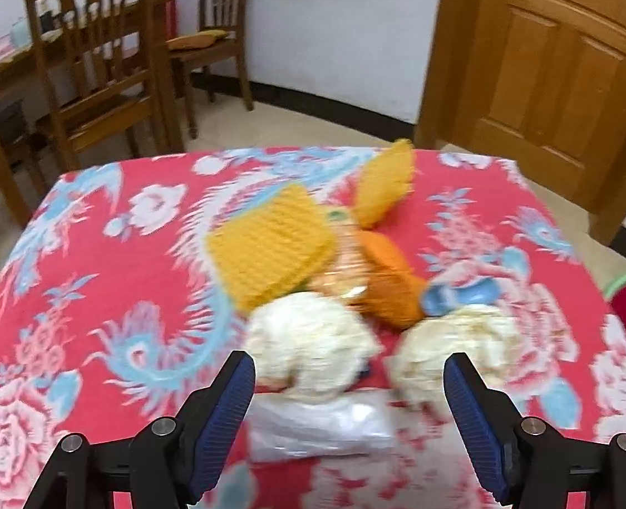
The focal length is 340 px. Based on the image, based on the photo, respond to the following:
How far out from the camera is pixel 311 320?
156 millimetres

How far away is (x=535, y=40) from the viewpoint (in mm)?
978

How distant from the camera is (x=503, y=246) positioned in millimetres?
267

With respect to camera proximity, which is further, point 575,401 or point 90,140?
point 90,140

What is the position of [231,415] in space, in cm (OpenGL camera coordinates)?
(-2.5, -4.6, -9.0)

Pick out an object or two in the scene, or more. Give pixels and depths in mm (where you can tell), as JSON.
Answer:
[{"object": "desk", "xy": [81, 277], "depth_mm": 242}, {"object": "clear plastic bag", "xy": [320, 430]}]

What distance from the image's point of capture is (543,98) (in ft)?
3.627

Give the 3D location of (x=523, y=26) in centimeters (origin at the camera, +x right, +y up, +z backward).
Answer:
(81.7, 95.0, -97.3)

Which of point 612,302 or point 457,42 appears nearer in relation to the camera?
point 612,302

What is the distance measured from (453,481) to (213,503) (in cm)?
12.7

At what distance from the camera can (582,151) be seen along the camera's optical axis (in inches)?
43.43

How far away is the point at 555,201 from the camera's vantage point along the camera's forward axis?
125.2 cm

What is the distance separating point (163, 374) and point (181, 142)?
139.4 centimetres

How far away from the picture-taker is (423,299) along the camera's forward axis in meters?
0.187

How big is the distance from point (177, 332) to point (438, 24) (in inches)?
53.41

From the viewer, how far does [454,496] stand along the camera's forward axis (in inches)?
5.35

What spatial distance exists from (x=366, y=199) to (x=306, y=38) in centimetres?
154.3

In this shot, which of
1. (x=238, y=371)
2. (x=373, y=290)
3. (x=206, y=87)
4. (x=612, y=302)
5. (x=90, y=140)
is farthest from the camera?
(x=206, y=87)
